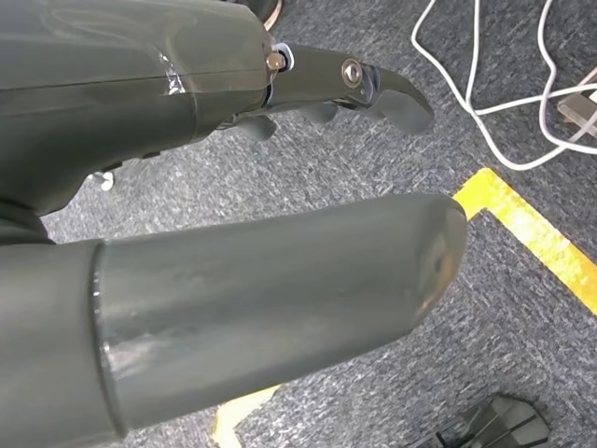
Prompt: What distance is the point at 469,77 from the camera at?
a: 34.6 centimetres
b: 62.3 centimetres
Response: b

Prompt: Depth estimate for the point at 478,171, please.
a: 59.6 centimetres
b: 38.0 centimetres
Response: a

Prompt: Estimate the distance from the camera to the point at 516,78.
a: 19.4 centimetres
b: 58.7 centimetres
c: 33.8 centimetres
Response: b

Prompt: Report the depth value at the point at 495,101.
a: 122.1 centimetres
b: 59.8 centimetres
Response: b

Prompt: Tell me the distance from the viewpoint to the point at 456,153.
a: 106.3 centimetres
b: 62.0 centimetres
Response: b

Prompt: The point at 404,358 — depth?
a: 61.0 centimetres
b: 41.5 centimetres
c: 28.2 centimetres
d: 89.6 centimetres
Response: a

